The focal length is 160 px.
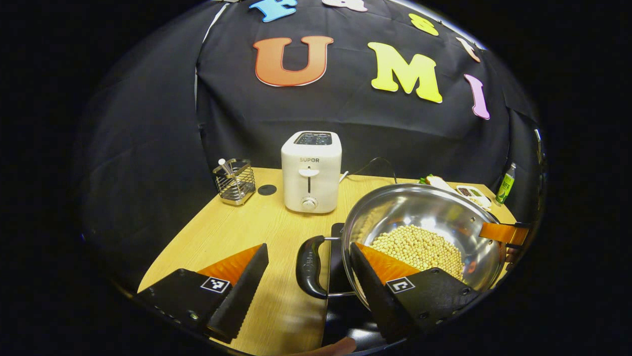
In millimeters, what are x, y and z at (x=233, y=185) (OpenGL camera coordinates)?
(-177, -17, -312)

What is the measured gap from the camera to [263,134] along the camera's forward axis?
52.5 centimetres

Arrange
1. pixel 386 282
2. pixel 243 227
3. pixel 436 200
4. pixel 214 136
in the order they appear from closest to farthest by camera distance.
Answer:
pixel 386 282, pixel 436 200, pixel 243 227, pixel 214 136

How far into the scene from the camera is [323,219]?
317 millimetres

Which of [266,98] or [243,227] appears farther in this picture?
[266,98]

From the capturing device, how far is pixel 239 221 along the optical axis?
0.971 feet

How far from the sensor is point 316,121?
51.0cm

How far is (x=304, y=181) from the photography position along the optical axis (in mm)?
287

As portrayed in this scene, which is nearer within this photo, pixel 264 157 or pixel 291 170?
pixel 291 170

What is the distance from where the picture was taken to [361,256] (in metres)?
0.113

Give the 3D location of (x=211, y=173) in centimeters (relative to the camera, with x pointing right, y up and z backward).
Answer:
(-42.8, 2.4, -55.9)

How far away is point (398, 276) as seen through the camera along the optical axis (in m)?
0.076

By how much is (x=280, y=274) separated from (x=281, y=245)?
6.2 cm

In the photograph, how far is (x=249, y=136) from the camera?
528 mm

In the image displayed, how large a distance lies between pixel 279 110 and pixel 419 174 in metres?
0.623

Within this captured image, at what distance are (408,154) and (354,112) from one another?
0.280 meters

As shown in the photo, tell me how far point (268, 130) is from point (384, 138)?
0.412 m
